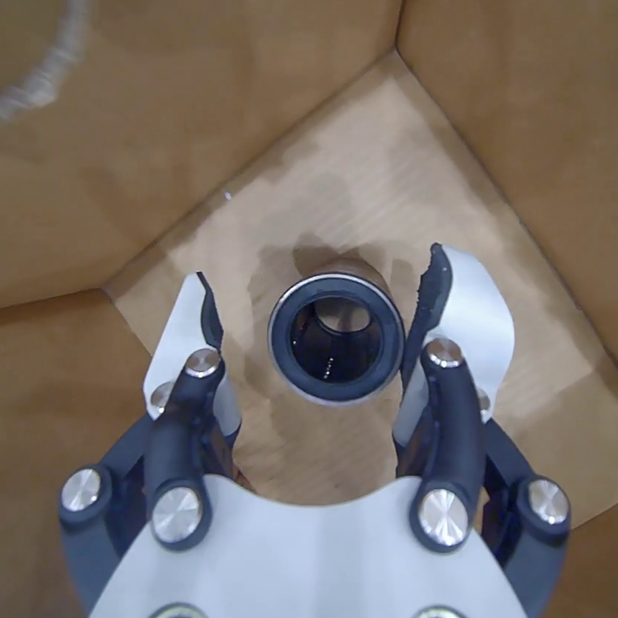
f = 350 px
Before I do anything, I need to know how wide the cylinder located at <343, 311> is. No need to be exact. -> Approximately 0.04 metres
